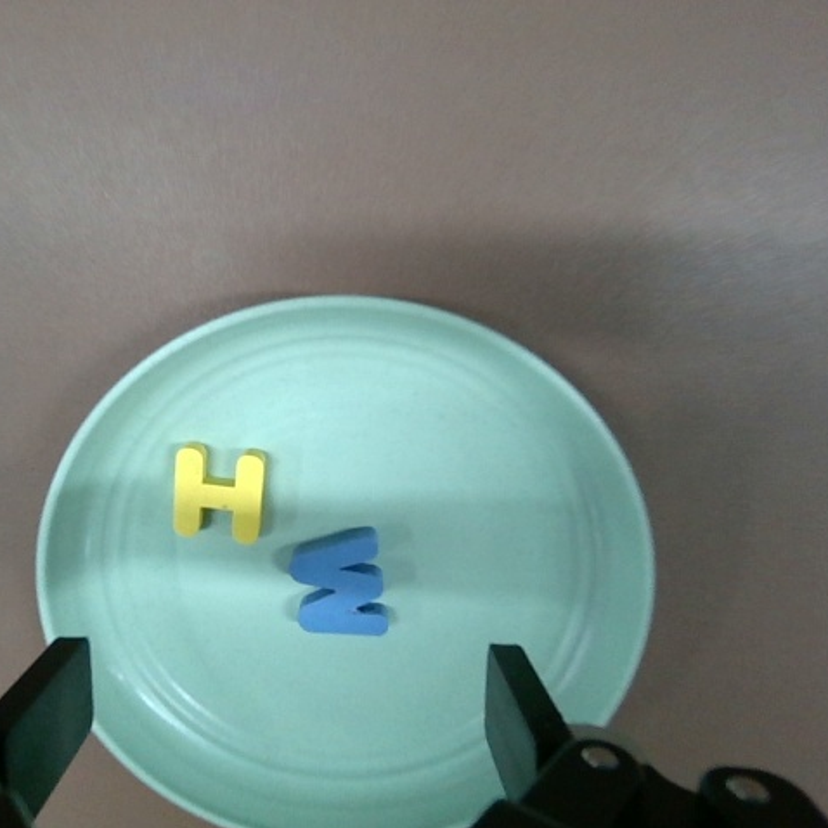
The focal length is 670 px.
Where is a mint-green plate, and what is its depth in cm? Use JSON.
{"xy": [536, 449], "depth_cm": 21.8}
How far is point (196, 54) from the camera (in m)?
0.202
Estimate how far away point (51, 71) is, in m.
0.205
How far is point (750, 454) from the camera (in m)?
0.229
